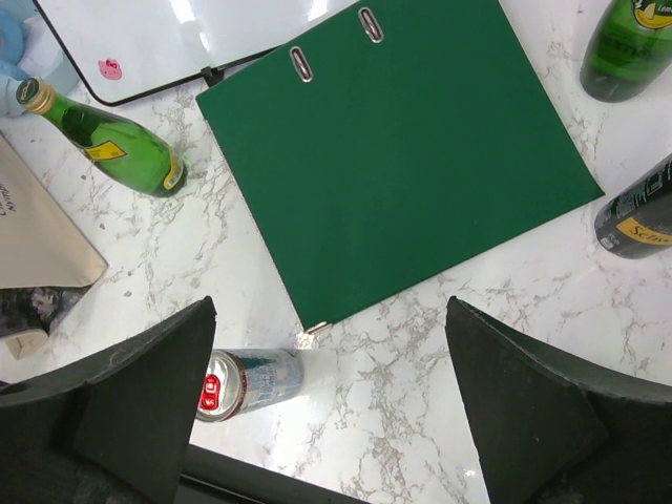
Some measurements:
Prompt: More than 7 inches between the camera and the point at (316, 259)?
Response: yes

Prompt: What's the depth to the point at (24, 82), in inches?
Response: 13.6 inches

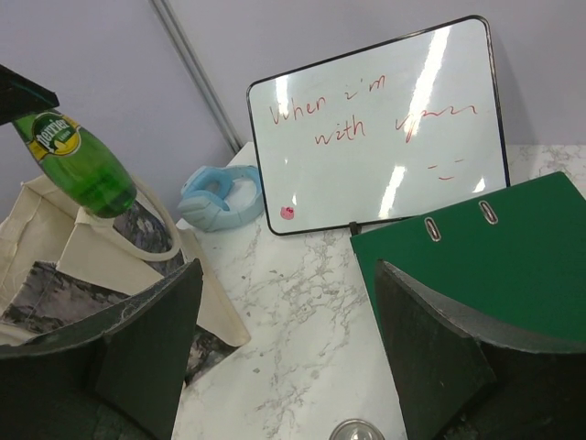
Prompt: More than 50 inches between the camera and the point at (97, 22)?
Response: no

Prompt: What's the depth to the point at (414, 426), in inches?
Response: 4.1 inches

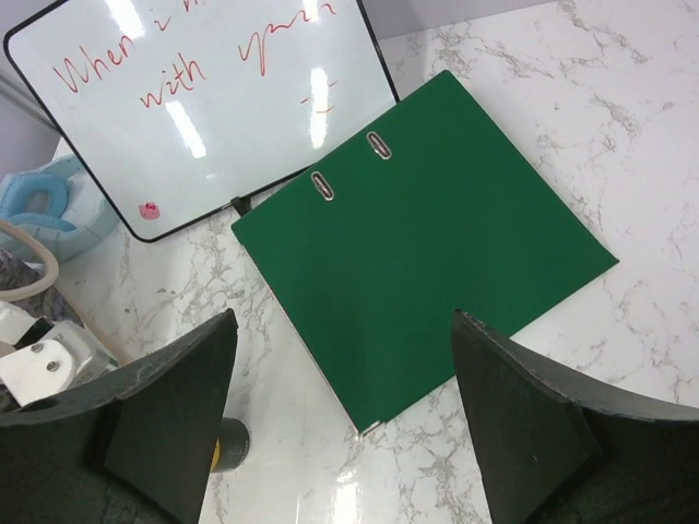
Prompt: More than 30 inches between the camera and the point at (572, 124)?
Response: no

Prompt: What's the depth to the point at (120, 331), in inches?
Response: 23.7 inches

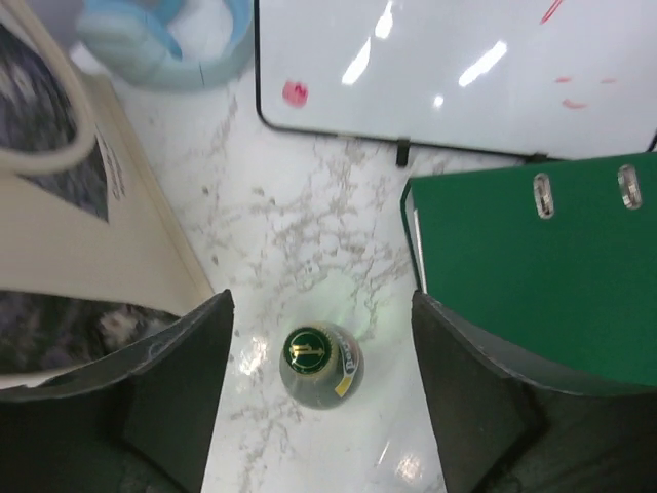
Prompt: More than 20 inches between the camera and the point at (541, 140)?
Response: no

Prompt: What's the depth to the point at (35, 25), in inches?
Response: 12.9 inches

